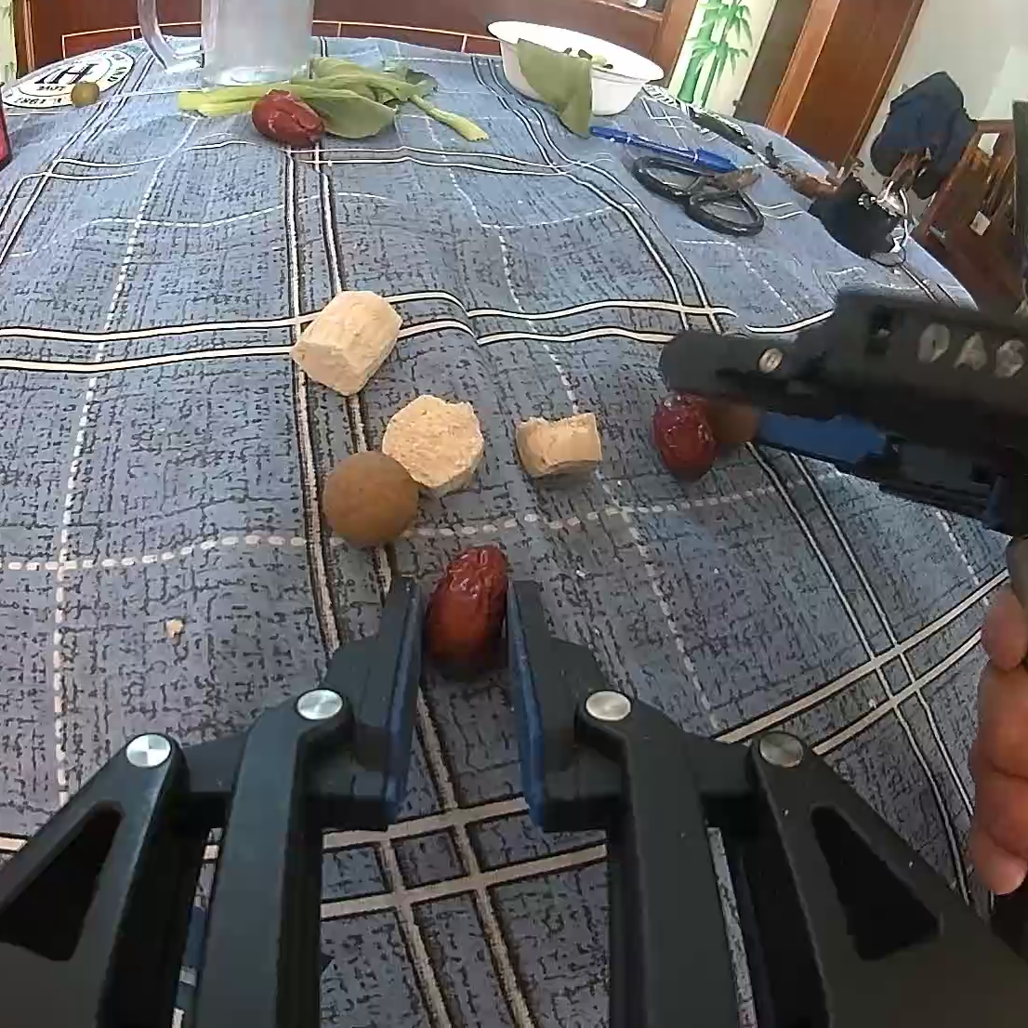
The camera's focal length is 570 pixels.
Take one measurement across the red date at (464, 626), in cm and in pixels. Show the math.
Actual span ~ 3.0 cm
Opposite edges: (460, 678), (471, 547)
Span in pixels = sqrt((471 - 460)**2 + (678 - 547)**2) = 131 px
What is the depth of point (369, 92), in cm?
32.7
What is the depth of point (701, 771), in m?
0.065
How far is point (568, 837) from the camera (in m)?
0.099
